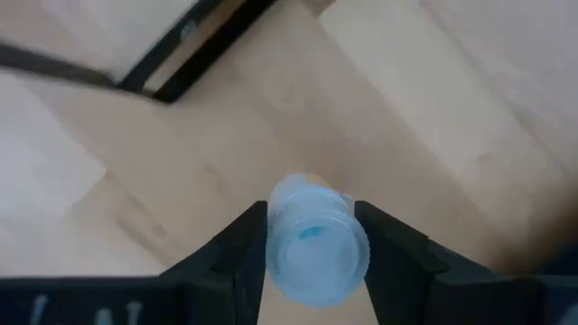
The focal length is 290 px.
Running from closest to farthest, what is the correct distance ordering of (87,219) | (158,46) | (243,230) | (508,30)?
(243,230) < (158,46) < (508,30) < (87,219)

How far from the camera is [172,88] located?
15.5cm

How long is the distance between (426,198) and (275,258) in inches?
4.27

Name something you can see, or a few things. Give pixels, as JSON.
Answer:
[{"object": "pale clear bottle", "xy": [311, 248]}]

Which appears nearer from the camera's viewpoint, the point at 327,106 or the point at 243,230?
the point at 243,230

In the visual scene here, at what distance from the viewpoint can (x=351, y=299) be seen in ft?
0.563

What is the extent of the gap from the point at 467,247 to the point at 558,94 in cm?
9.3

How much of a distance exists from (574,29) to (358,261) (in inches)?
6.49

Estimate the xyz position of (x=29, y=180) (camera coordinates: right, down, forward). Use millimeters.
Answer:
(-155, 12, 171)

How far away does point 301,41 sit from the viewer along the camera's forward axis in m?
0.151

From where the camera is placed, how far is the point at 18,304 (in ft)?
0.112

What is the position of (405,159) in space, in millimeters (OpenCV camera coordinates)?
(63, -1, 157)

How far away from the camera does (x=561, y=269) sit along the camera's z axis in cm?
15.2

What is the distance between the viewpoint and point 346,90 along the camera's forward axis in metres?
0.154

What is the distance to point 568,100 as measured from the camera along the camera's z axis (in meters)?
0.148

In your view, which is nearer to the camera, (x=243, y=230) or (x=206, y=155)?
(x=243, y=230)

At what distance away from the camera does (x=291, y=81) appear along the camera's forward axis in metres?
0.154

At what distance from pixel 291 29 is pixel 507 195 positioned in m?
0.147
